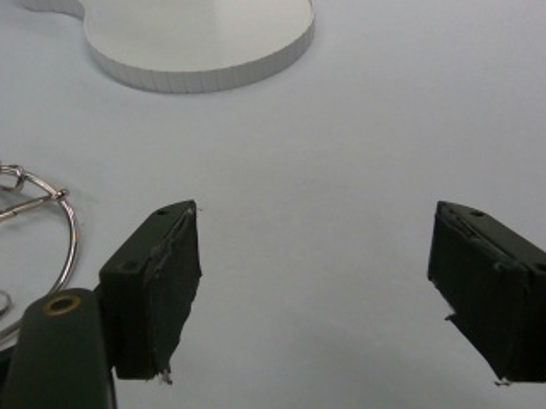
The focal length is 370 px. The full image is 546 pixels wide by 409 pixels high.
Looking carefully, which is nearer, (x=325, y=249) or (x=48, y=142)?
(x=325, y=249)

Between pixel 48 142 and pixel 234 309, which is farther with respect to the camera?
pixel 48 142

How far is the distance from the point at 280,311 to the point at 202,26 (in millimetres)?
210

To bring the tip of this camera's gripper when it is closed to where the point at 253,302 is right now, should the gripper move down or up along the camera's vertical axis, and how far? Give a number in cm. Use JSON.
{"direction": "down", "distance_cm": 3.2}

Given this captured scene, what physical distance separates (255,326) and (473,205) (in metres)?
0.120

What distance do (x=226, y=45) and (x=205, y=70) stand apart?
3.1 cm

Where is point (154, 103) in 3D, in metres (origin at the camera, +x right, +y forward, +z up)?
(-0.073, 0.231, 0.063)

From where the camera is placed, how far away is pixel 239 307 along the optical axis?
151mm

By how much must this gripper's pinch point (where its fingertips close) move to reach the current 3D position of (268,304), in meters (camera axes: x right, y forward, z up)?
(-0.013, 0.039, -0.032)

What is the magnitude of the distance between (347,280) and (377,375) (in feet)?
0.127

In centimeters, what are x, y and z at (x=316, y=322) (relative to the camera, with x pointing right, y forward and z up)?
(1.7, 14.6, -4.7)

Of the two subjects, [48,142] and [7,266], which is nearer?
[7,266]

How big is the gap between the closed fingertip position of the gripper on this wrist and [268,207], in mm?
70

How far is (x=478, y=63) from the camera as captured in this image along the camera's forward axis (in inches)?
9.85

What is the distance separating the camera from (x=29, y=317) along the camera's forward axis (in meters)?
0.064

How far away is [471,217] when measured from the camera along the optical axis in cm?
8.8

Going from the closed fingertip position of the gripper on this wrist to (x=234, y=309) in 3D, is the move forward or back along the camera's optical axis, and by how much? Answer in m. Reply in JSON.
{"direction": "forward", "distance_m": 0.038}

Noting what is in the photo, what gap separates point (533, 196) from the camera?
181 millimetres

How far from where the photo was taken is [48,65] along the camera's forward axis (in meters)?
0.259

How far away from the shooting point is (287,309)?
15.0 cm

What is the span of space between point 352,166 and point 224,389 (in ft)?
0.403

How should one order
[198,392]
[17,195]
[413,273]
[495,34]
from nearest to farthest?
[198,392] < [413,273] < [17,195] < [495,34]

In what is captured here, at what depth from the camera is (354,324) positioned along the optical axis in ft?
0.477

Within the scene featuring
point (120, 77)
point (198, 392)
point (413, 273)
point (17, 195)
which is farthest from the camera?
point (120, 77)

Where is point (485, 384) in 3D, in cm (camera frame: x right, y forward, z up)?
(7.7, 13.1, -6.5)

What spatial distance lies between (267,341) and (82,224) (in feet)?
0.343

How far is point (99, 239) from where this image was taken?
172mm
